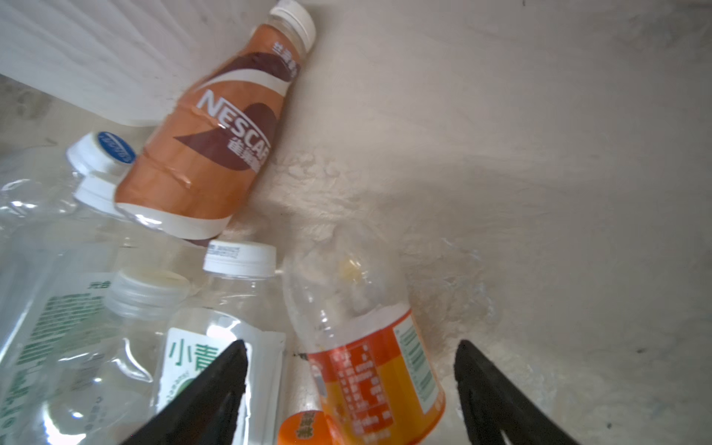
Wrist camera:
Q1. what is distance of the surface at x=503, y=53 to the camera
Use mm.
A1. 167 mm.

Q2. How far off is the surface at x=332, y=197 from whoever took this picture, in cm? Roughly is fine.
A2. 18 cm.

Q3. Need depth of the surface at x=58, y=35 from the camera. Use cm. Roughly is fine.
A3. 13 cm.

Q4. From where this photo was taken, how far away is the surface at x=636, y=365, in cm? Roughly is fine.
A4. 13 cm.

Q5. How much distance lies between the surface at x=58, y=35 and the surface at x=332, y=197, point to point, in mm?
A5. 160 mm.

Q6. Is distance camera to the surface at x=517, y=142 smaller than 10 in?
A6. Yes.

